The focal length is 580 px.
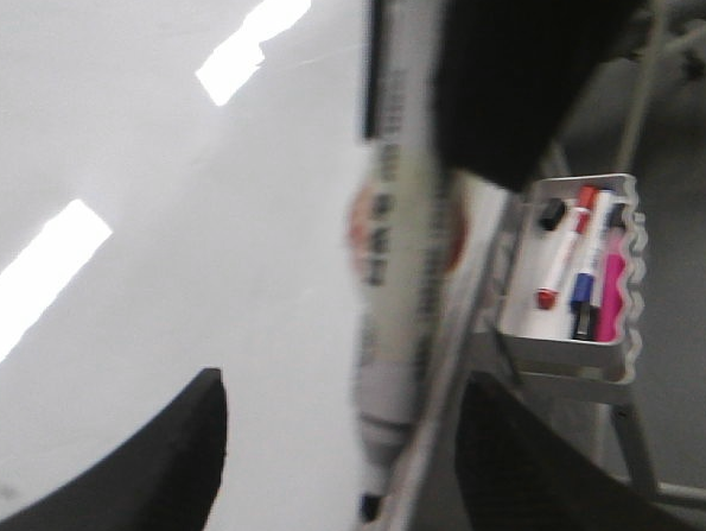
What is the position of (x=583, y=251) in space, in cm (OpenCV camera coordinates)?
(19.0, -1.2, 48.9)

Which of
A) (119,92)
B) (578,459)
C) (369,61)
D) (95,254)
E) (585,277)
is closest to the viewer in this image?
(578,459)

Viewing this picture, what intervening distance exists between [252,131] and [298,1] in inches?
5.68

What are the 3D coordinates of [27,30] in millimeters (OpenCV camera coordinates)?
(-169, -122, 301)

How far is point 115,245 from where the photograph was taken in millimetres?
246

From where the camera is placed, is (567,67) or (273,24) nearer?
(567,67)

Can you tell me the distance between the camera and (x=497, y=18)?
0.329 ft

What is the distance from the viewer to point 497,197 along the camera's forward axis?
1.037 feet

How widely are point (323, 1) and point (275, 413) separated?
30.5 cm

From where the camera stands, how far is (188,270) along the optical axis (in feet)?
0.82

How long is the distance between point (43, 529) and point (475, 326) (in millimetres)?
232

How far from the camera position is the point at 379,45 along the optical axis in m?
0.12

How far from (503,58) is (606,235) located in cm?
42.8

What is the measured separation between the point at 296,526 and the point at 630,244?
0.38 meters

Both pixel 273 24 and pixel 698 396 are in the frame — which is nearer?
pixel 273 24

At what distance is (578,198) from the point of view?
52.8 centimetres

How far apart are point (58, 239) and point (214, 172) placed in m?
0.08

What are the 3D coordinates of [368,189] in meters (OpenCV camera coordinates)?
(0.003, -0.016, 0.121)

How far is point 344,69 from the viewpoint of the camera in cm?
37.2

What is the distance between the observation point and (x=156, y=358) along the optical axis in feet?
0.74

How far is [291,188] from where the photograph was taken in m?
0.29

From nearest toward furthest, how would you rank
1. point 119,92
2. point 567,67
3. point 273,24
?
point 567,67 → point 119,92 → point 273,24

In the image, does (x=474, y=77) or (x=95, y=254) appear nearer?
(x=474, y=77)
